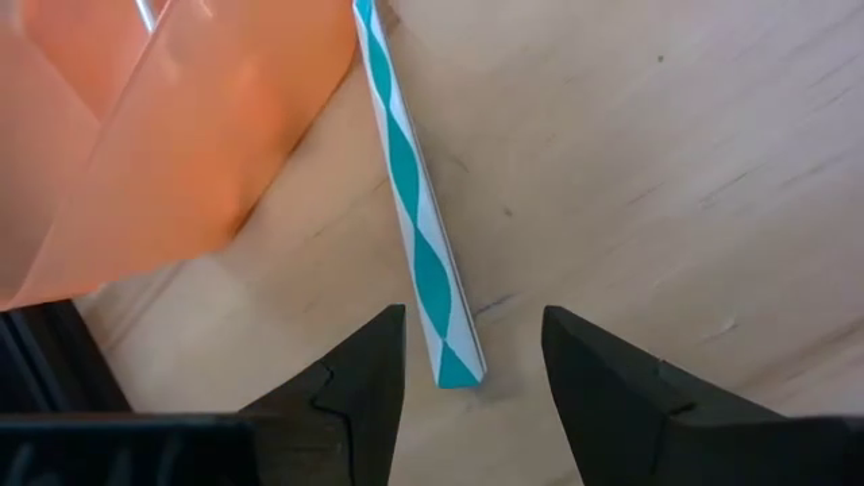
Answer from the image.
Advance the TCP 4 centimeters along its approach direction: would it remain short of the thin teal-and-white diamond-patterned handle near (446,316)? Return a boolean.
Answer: False
